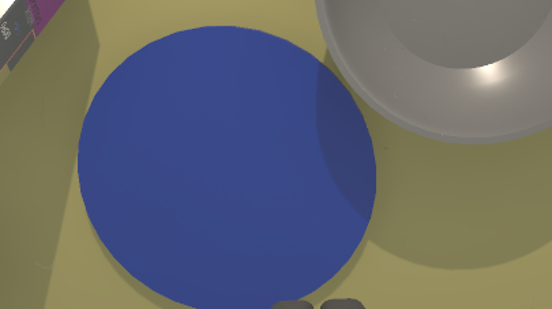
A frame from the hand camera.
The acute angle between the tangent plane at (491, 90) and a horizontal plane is 43 degrees.
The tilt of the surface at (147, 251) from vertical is 90 degrees.
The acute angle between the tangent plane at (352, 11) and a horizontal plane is 47 degrees.
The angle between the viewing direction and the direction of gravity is 16 degrees.
